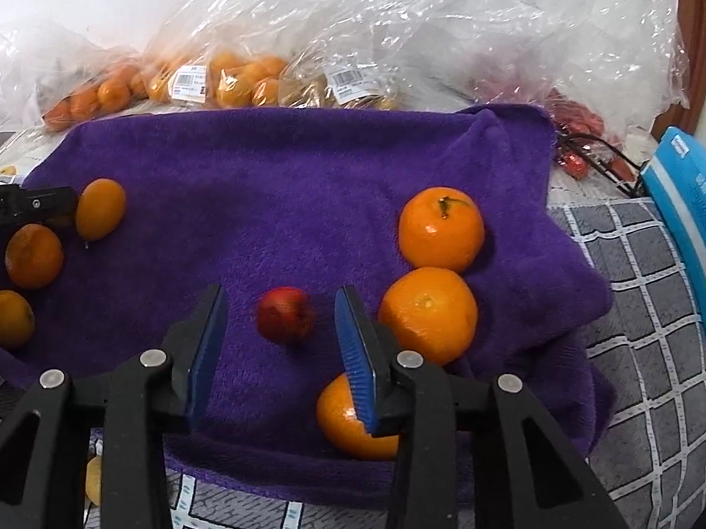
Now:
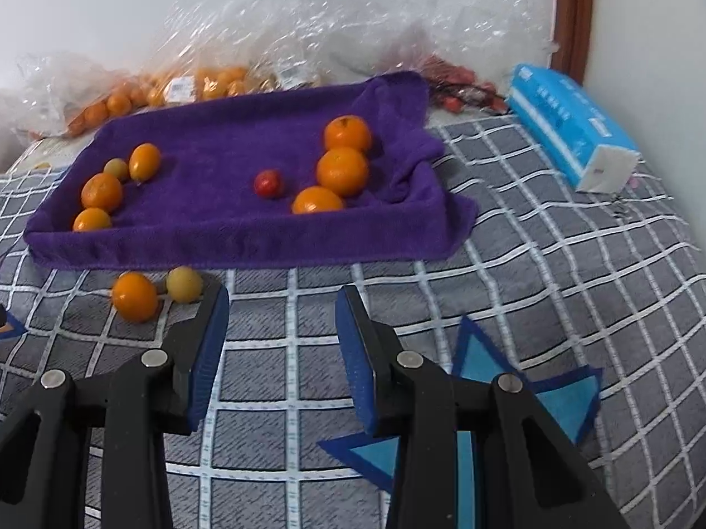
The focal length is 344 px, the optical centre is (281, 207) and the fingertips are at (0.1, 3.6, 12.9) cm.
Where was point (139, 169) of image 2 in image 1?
[88, 222]
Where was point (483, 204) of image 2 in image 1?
[625, 389]
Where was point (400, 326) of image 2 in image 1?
out of view
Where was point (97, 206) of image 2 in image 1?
[17, 287]
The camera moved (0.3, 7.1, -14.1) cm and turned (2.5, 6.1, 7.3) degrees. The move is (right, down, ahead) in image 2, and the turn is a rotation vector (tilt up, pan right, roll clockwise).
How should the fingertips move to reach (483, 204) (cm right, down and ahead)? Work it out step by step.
Match in image 1: (625, 389)
Lens distortion: too large to triangulate
Depth ≈ 23.2 cm
Right of the camera ≈ 15.6 cm
Down from the camera ≈ -0.3 cm
From the fingertips = (right, down, depth) - fingertips = (15.6, -0.3, 23.2) - (0.1, 3.6, 12.9) = (15.5, -3.9, 10.3) cm
Would the fingertips close on that exact spot? no
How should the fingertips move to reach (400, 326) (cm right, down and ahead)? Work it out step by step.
Match in image 1: out of view, so can't triangulate
Depth ≈ 18.2 cm
Right of the camera ≈ 6.9 cm
Down from the camera ≈ 6.9 cm
From the fingertips = (right, down, depth) - fingertips = (6.9, 6.9, 18.2) - (0.1, 3.6, 12.9) = (6.8, 3.3, 5.3) cm
Would the fingertips close on that exact spot? no
